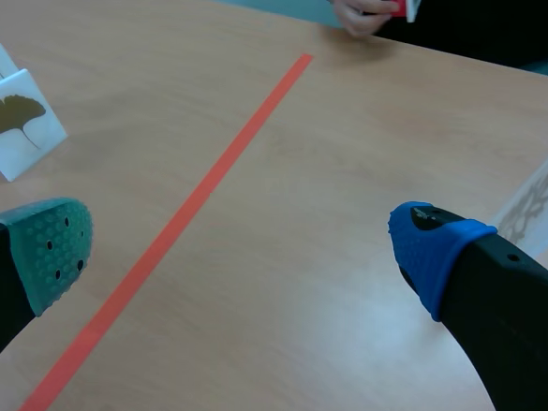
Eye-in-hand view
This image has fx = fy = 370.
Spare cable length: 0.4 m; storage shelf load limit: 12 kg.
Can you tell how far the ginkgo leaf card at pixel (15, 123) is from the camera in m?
roughly 0.410 m

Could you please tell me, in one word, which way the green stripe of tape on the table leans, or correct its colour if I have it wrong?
Red

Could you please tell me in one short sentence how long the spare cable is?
The spare cable is 0.4 m long.

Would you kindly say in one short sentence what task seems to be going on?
The gripper may be about to pick up or sort items on the table, though the exact task isn't clear.

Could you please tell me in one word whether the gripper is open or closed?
Open

